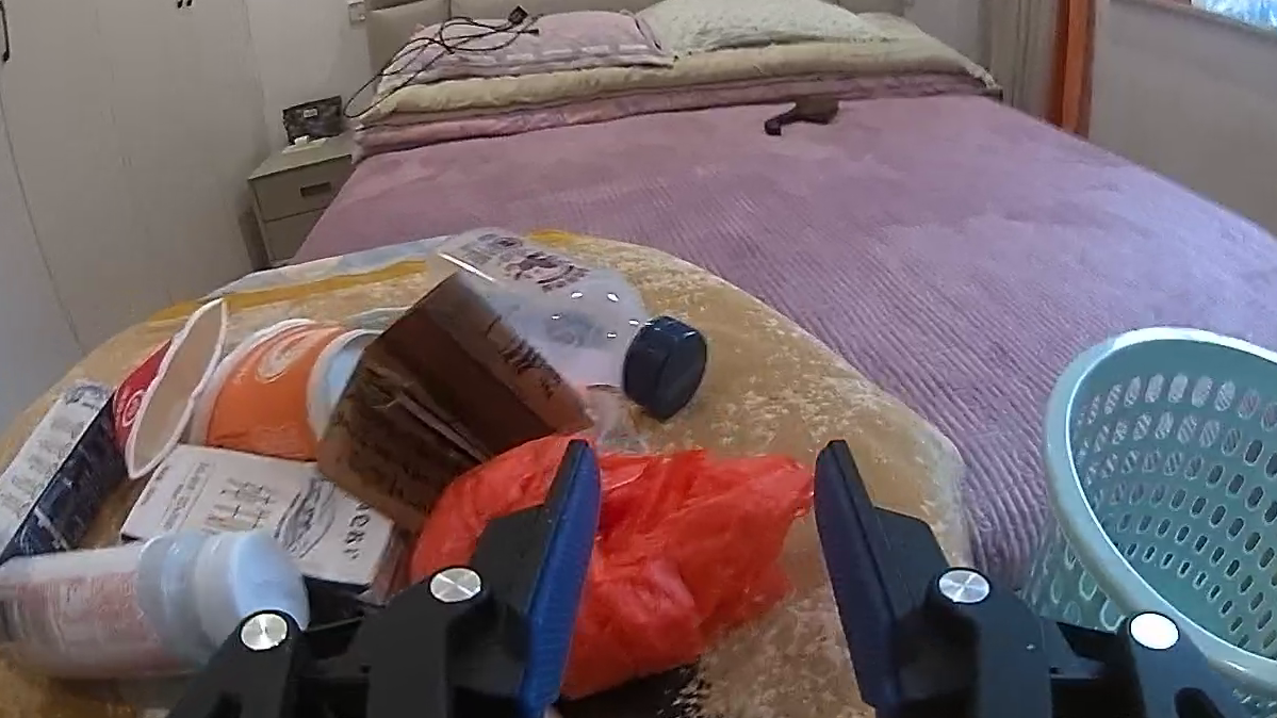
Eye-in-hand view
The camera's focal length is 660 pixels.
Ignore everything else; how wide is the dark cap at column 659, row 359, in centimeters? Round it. approximately 4 centimeters
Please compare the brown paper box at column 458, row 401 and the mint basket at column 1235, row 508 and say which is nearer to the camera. the brown paper box
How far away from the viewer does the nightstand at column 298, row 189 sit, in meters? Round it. approximately 1.81 meters
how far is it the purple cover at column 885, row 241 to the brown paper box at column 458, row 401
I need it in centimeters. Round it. approximately 77 centimeters
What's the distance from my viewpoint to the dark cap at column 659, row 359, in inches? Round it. approximately 11 inches
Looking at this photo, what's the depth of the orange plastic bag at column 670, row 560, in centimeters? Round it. approximately 17 centimeters
